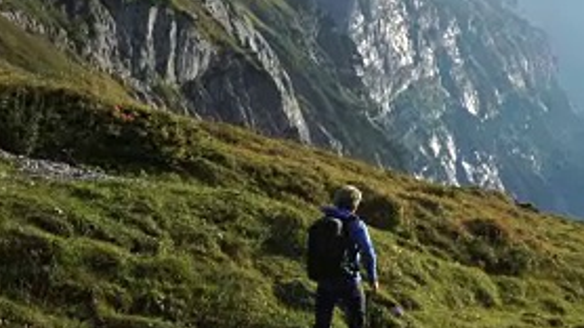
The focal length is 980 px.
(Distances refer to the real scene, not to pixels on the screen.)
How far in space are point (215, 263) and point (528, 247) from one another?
17.3 meters

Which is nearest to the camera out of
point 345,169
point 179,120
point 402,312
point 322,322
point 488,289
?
point 322,322

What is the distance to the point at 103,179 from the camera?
97.6 ft

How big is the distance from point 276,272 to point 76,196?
5734 mm

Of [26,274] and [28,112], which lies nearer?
[26,274]

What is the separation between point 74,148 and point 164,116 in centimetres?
468

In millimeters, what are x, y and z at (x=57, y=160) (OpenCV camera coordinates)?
(-7673, -122, 33840)

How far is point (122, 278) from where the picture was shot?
21.9 meters

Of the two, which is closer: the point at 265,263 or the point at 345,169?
the point at 265,263

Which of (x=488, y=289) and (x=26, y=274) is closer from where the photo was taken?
(x=26, y=274)

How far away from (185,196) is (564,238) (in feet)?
83.1

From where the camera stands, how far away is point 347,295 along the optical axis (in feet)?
65.2

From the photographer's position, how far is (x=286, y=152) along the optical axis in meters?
51.1

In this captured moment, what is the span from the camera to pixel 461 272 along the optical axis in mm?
31973

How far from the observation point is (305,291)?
948 inches

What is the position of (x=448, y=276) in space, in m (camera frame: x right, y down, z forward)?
(4.96, 3.57, 30.91)

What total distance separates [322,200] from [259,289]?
14071 mm

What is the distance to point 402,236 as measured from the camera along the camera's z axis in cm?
3542

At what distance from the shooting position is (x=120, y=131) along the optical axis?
119 ft

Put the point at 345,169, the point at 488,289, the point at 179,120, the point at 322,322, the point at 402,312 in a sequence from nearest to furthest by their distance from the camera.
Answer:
1. the point at 322,322
2. the point at 402,312
3. the point at 488,289
4. the point at 179,120
5. the point at 345,169

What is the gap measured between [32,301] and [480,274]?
16.9m

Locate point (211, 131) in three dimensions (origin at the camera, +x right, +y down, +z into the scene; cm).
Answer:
(-385, -159, 4846)

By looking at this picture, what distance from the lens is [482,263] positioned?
35.7m
